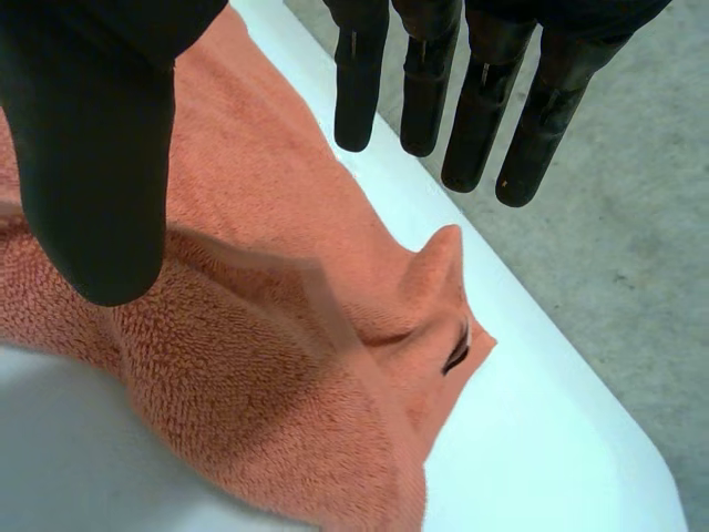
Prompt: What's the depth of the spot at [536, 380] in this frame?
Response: around 0.460 m

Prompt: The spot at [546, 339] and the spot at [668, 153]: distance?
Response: around 0.277 m

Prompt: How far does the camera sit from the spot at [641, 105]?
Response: around 0.543 m

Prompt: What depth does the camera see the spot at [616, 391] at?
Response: around 0.616 m

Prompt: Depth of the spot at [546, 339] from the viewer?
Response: around 0.570 m

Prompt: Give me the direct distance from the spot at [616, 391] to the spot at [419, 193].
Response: around 0.398 m

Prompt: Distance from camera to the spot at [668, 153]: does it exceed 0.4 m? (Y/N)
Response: Y

